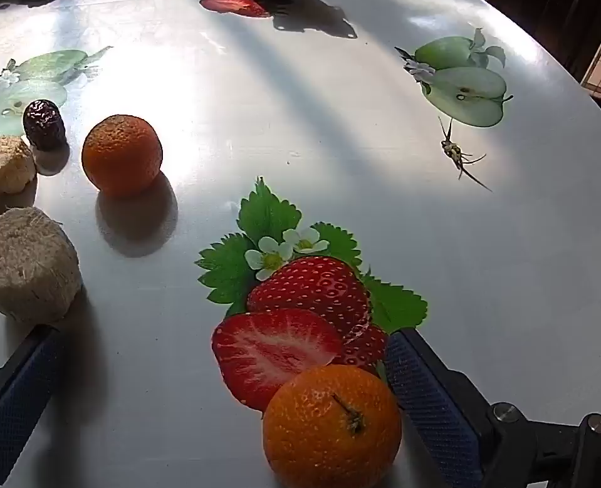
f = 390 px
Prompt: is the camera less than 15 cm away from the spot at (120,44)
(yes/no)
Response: No

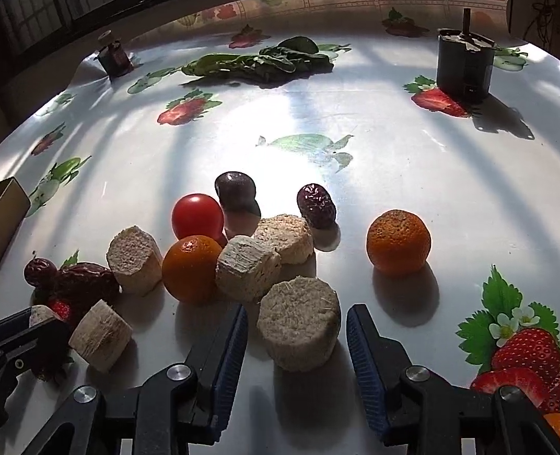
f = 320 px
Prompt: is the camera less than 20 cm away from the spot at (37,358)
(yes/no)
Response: Yes

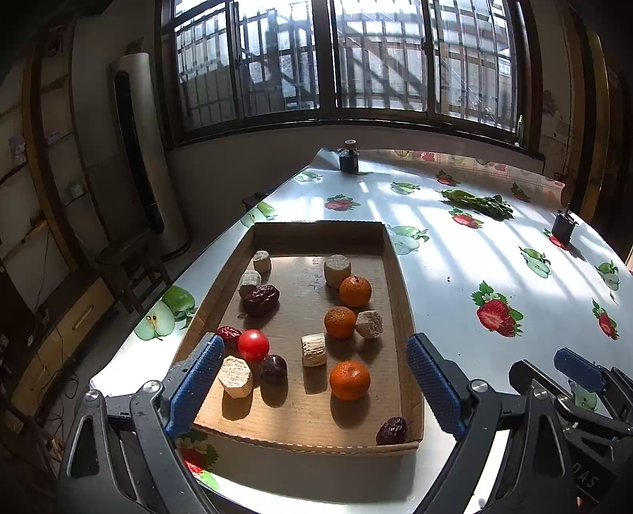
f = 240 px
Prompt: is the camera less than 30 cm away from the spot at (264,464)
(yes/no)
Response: Yes

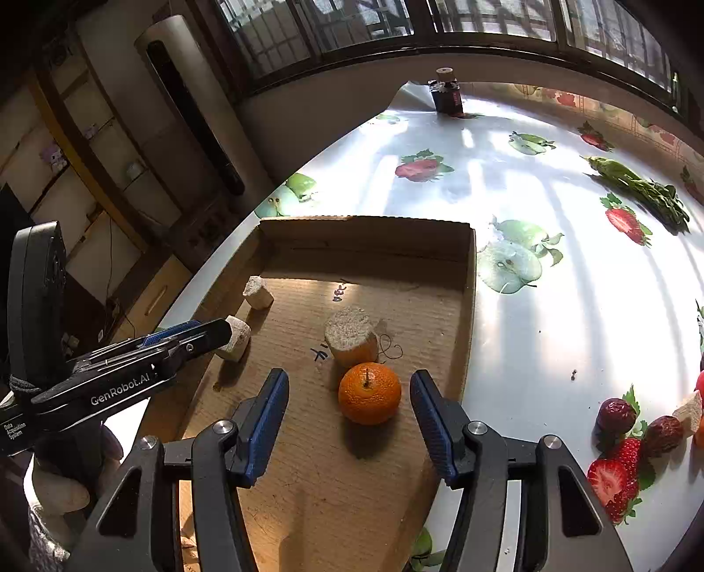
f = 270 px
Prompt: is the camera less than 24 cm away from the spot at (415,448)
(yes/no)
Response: Yes

